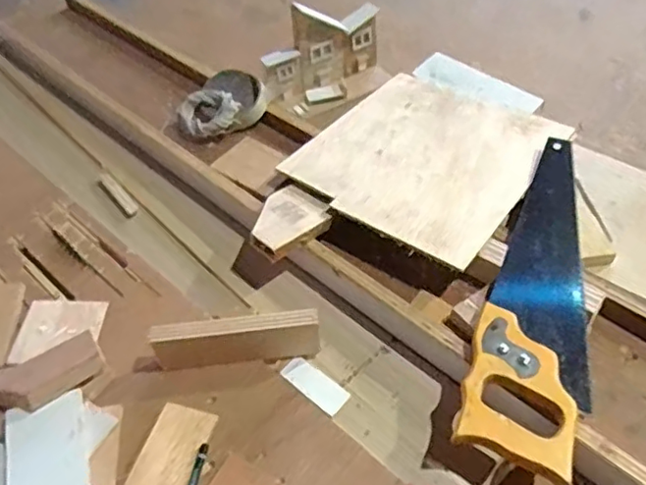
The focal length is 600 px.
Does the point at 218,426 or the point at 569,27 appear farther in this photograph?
the point at 569,27

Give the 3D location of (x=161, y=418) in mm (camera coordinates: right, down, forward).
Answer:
(-145, 158, 535)

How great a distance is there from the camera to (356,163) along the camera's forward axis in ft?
2.309

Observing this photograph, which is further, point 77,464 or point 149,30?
point 149,30

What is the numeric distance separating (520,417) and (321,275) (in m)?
0.236

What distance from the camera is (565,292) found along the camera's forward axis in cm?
57.0

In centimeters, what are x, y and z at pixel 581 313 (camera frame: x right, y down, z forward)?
(24.2, 6.7, 55.7)

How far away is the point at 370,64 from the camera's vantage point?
935mm

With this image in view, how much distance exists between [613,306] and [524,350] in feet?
0.394

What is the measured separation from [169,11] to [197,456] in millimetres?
828

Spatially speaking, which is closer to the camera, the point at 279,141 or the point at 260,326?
the point at 260,326

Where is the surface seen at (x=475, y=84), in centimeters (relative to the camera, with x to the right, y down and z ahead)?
(22.1, -22.8, 86.1)

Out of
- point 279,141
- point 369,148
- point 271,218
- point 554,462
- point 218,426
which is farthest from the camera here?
point 279,141

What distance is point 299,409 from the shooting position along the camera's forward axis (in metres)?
0.548

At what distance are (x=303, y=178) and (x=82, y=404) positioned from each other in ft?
1.094

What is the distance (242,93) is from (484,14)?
566mm

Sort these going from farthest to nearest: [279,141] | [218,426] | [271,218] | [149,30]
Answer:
1. [149,30]
2. [279,141]
3. [271,218]
4. [218,426]

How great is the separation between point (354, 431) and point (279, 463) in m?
0.075

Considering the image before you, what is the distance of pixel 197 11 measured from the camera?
1.073 m

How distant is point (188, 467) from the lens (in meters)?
0.506

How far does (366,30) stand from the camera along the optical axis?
0.886 metres

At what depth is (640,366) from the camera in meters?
0.558

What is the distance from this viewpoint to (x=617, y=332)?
578 mm
